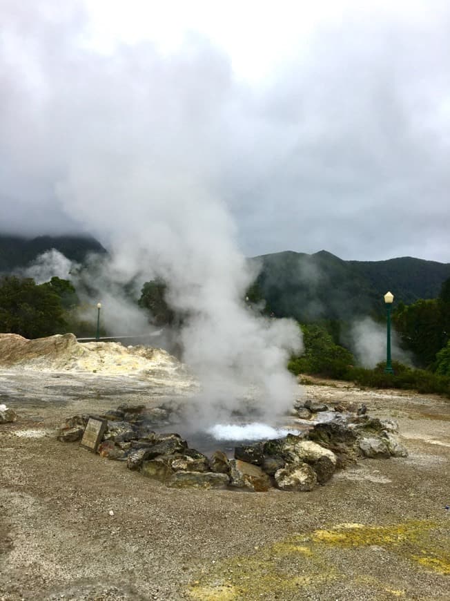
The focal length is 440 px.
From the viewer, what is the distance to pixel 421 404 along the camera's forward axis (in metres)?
14.9

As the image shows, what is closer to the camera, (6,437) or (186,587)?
(186,587)

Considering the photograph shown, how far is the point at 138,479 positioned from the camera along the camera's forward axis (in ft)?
22.0

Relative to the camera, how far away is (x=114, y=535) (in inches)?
184

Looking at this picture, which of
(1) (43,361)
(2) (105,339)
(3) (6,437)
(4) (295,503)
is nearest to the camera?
(4) (295,503)

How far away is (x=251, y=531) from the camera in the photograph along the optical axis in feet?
16.1

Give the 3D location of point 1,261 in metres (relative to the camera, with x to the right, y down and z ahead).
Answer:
(-40.33, -7.04, 78.81)

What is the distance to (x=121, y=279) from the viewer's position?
46.0 metres

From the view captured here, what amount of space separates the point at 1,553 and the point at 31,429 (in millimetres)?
5800

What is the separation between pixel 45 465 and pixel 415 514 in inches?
218

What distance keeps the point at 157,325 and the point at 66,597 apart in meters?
25.8

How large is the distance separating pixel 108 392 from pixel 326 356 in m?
12.4

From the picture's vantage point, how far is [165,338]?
93.6 ft

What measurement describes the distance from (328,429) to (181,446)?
3378 mm

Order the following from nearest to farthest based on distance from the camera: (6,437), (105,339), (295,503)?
(295,503), (6,437), (105,339)

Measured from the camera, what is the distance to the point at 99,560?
4152 mm

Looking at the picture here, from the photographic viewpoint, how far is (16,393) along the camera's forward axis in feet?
49.2

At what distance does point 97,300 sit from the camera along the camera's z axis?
54.6 meters

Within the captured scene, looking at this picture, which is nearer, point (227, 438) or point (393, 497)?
point (393, 497)

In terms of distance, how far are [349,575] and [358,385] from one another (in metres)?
16.7

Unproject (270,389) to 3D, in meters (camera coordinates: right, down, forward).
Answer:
(1.42, 2.77, 13.52)

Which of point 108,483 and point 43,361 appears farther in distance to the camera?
point 43,361

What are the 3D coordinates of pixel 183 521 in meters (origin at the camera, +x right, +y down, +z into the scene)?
(-0.49, 2.60, 5.13)
